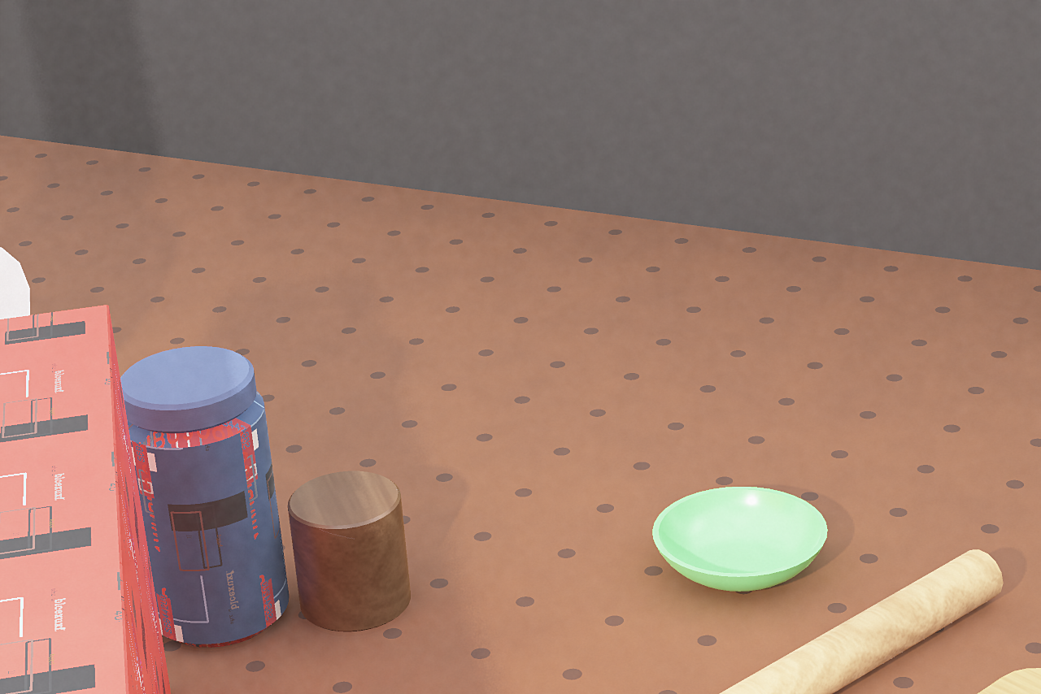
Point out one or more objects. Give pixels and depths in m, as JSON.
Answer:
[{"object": "cylinder", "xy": [350, 550], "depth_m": 1.056}]

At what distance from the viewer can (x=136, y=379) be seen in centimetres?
103.8

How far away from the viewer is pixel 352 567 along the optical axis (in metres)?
1.060

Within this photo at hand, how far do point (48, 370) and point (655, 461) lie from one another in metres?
0.410

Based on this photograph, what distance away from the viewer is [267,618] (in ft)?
3.522

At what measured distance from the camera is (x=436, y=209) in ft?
5.084

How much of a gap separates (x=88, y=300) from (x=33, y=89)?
32.1 cm

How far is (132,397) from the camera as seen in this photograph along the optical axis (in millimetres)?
1021

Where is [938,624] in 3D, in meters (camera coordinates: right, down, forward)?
(0.193, 0.129, 1.030)

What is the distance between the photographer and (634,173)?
1.499 metres

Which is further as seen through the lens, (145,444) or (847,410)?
(847,410)

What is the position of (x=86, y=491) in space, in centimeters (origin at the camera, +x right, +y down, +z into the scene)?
(-15.7, 5.2, 80.8)

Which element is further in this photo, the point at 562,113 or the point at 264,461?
the point at 562,113

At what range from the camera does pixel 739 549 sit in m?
1.114

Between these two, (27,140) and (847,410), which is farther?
(27,140)

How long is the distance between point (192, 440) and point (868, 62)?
0.566m

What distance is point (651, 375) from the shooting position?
130.1 centimetres

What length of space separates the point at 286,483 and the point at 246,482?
0.175 meters
